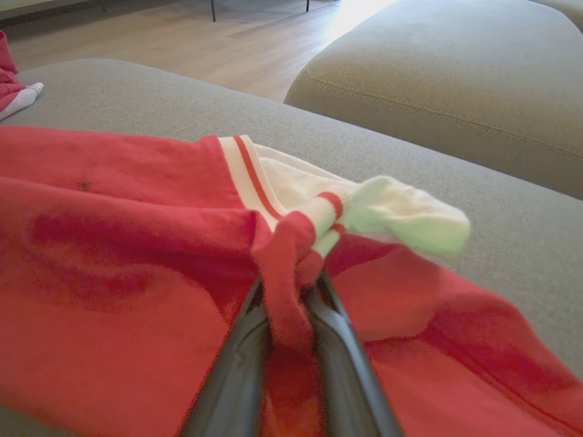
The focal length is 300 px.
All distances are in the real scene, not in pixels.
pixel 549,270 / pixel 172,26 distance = 7 feet
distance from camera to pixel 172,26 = 6 feet
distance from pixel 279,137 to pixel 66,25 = 7 feet
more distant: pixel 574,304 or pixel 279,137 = pixel 279,137
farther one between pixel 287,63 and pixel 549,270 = pixel 287,63
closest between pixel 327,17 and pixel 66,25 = pixel 66,25
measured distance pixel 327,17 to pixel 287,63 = 3 feet
